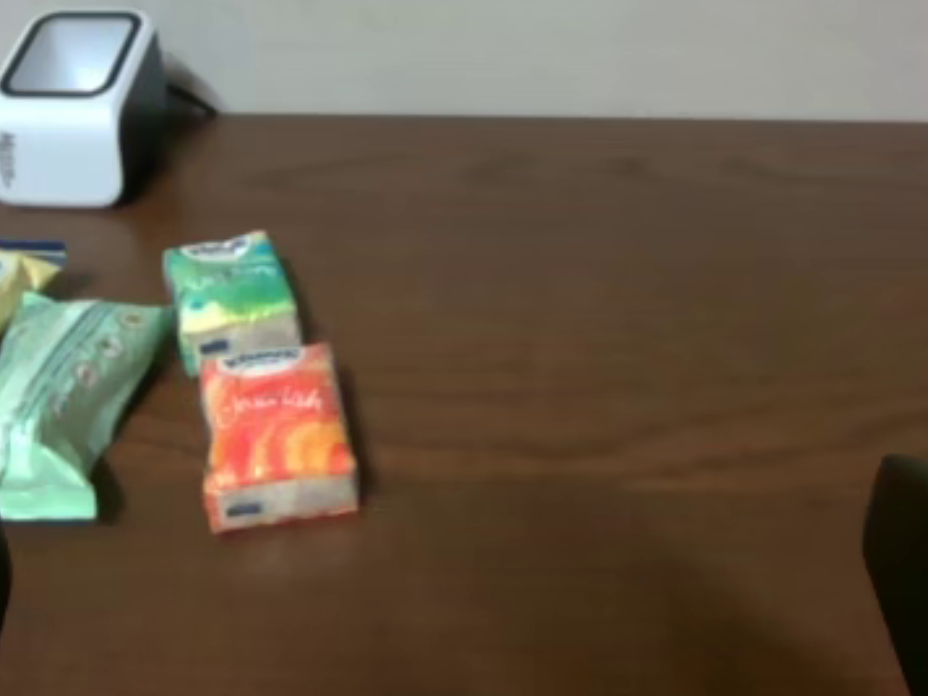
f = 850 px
Q: If this photo were printed on thin paper and viewed through the back against a light, would the pale green pouch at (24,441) appear to the right or left of the packet at (280,478)?
A: Right.
Q: If the aim is to nudge the pale green pouch so it ends up further from the packet at (280,478), should the gripper contact the pale green pouch on its left or right side from the camera's perspective?
A: Right.
